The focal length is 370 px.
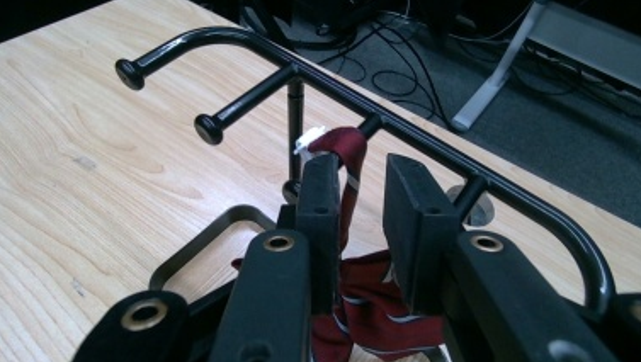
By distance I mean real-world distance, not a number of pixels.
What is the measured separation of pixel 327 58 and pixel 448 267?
1575 mm

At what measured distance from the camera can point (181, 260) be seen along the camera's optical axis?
0.280m

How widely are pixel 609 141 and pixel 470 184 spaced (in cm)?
166.5

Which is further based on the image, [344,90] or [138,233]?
[138,233]

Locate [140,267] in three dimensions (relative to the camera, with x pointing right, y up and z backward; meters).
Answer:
(-0.141, -0.068, -0.294)

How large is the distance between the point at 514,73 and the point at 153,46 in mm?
1599

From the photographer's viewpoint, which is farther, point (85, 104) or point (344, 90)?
point (85, 104)

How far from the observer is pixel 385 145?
39.9cm

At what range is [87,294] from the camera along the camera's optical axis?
27.8cm

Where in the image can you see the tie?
(346, 152)

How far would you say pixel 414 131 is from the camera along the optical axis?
5.53 inches

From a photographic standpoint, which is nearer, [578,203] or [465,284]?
[465,284]

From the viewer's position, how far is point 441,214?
74 mm

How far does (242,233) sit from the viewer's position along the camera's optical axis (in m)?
0.307

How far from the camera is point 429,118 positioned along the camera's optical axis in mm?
1389

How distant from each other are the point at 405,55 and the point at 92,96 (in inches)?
57.07

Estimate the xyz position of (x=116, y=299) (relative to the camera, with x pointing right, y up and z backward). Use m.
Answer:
(-0.151, -0.088, -0.278)

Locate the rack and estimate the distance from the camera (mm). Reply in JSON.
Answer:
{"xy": [252, 48], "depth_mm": 169}

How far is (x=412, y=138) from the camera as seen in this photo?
141mm
